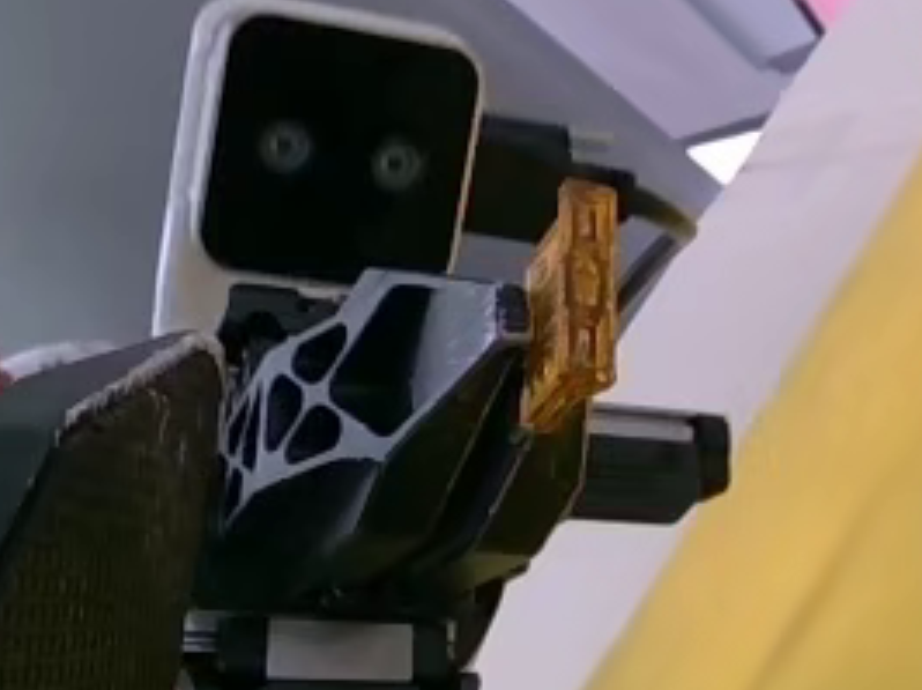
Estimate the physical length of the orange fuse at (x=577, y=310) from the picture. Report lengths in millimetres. 22 millimetres.
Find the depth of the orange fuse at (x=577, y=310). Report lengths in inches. 4.8 inches.
